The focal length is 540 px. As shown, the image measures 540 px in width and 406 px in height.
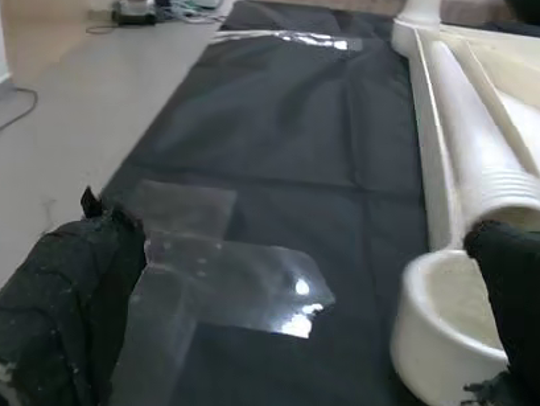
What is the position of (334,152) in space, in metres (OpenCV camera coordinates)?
(0.042, -0.033, 0.347)

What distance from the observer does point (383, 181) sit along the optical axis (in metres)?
0.318

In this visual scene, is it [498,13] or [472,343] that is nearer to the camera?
[472,343]

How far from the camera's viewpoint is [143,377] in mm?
181

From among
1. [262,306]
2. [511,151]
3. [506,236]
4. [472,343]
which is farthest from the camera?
[511,151]

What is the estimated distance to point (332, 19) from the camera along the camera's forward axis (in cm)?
69.8

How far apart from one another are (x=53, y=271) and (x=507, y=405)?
0.414 ft

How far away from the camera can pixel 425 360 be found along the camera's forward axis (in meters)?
0.159

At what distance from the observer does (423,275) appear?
0.158 metres

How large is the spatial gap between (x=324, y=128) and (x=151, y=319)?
216 mm

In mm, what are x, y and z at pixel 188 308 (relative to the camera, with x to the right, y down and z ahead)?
(-31, 41, 210)

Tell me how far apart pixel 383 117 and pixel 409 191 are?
113mm

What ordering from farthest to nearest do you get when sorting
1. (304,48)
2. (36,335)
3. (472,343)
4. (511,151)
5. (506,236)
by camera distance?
(304,48) → (511,151) → (472,343) → (506,236) → (36,335)

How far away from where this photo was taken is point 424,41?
1.714 feet

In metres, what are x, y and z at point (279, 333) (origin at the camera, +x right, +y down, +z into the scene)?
(0.004, 0.049, 0.204)

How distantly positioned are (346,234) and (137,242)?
17.9 centimetres

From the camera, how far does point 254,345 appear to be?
0.647 feet

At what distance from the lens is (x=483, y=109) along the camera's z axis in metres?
0.330

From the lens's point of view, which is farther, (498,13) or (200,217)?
(498,13)

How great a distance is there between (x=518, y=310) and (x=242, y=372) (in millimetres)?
117

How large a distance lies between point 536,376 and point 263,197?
0.217m

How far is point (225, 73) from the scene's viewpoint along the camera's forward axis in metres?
0.461

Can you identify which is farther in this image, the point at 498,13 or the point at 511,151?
the point at 498,13
